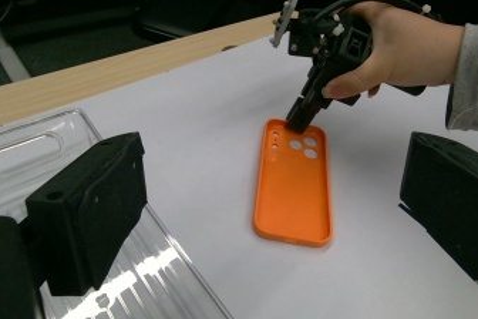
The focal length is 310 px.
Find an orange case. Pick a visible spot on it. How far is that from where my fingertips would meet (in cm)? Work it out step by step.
Where the fingertips would meet: at (280, 169), depth ~ 11.4 cm
Orange case: at (293, 214), depth ~ 30.3 cm
Ahead = object depth - fingertip depth = 30.3 - 11.4 = 18.9 cm
Right of the fingertips ~ 2.9 cm
Down from the fingertips ~ 5.7 cm
Distance = sqrt(ahead**2 + right**2 + down**2) = sqrt(18.9**2 + 2.9**2 + 5.7**2) = 20.0 cm
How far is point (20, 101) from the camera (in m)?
0.369
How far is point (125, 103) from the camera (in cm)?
37.3
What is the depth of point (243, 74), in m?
0.453
